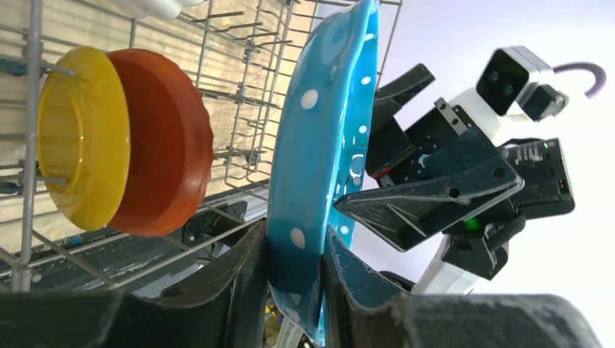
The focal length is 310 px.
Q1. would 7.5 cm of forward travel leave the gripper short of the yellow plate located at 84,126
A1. Yes

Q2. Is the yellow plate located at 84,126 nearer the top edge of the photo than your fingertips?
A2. Yes.

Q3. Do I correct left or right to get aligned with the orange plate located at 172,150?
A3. Relative to my fingers, the orange plate located at 172,150 is on my left.

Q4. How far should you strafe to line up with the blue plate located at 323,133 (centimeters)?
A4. The TCP must translate sideways to align with the blue plate located at 323,133, by 1.2 cm to the right.

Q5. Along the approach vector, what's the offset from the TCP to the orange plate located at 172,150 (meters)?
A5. Along the tool axis, the orange plate located at 172,150 sits beyond the tool tip by 0.104 m.

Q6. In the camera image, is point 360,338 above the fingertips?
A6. No.

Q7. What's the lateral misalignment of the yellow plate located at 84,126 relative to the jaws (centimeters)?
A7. Compared with the fingertips, the yellow plate located at 84,126 sits off to the side by 15.7 cm to the left.

